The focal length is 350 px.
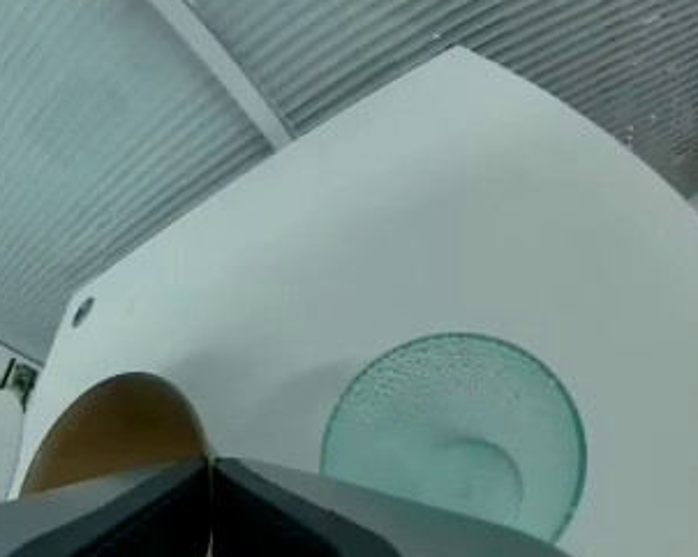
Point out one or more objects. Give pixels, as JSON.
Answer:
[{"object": "green glass dish", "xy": [456, 431]}, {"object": "brown bowl", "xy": [98, 431]}]

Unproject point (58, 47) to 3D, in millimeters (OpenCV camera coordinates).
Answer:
(-388, -357, 331)

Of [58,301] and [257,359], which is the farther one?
[58,301]

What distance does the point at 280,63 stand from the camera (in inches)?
18.07

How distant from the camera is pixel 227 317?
32.1 centimetres

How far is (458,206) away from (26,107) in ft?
2.071

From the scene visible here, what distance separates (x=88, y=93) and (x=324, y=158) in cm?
38.7

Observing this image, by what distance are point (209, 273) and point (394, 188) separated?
0.221 metres

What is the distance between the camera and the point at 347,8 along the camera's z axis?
428 millimetres

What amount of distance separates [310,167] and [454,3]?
33.8 centimetres

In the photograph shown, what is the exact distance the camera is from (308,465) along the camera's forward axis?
20.9cm

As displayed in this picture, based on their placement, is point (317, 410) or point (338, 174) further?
point (338, 174)

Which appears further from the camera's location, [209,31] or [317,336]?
[209,31]

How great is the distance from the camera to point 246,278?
345 mm

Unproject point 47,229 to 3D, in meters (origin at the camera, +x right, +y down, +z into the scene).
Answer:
(-0.609, -0.108, 0.532)

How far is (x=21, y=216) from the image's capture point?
488 mm

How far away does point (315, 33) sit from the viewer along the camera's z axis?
1.453ft

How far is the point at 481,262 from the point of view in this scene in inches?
9.76
